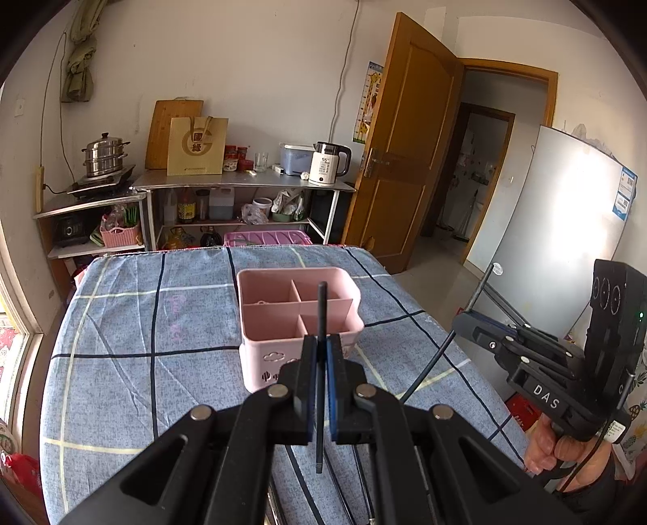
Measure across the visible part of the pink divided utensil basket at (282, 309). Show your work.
True size ≈ 15.0 cm
Opposite edges: (242, 330), (363, 326)
Size in the image = √((363 - 242)² + (330 - 326)²) = 121 px
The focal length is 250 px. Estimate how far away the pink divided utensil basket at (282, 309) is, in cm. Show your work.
Distance = focal length · true size / size in the image = 250 · 15.0 / 121 = 31.0 cm
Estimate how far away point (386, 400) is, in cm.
7.3
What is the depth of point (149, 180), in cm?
95.2
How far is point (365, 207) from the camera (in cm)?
150.5
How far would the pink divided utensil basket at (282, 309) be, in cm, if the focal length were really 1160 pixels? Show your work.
Distance = focal length · true size / size in the image = 1160 · 15.0 / 121 = 143.8 cm
